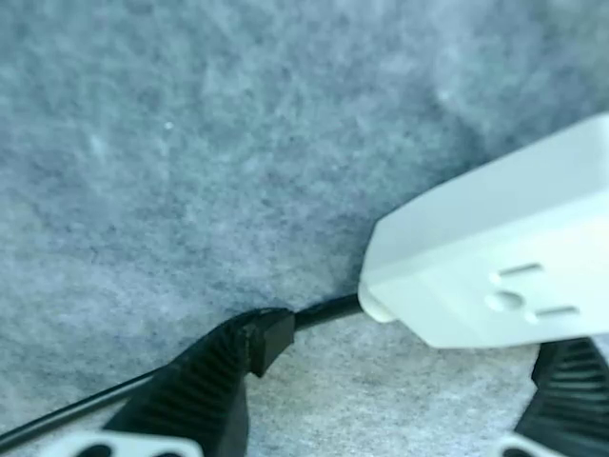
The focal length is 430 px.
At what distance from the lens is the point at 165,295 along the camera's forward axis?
0.344 feet

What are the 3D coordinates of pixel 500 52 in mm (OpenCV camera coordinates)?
(28, -27, 65)

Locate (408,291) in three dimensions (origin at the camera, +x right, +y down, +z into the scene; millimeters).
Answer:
(16, 11, 73)

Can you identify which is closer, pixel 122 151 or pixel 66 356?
pixel 122 151

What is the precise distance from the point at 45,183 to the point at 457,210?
0.08 meters

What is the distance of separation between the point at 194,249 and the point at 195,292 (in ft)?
0.04

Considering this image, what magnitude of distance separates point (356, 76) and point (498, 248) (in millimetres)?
34

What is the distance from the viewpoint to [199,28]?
6.6cm

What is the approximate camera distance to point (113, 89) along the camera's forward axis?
7.4cm

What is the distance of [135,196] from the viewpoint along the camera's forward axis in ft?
0.29

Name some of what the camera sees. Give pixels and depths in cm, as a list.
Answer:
- white plastic outlet socket [495,257]: 6.1 cm

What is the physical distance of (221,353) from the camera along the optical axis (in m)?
0.09

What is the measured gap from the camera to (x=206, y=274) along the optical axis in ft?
0.33

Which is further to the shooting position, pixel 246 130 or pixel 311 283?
pixel 311 283

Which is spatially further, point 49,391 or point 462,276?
point 49,391

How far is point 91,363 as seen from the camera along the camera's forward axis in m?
0.12

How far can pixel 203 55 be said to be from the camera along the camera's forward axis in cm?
6.9

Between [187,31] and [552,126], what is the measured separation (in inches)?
2.39
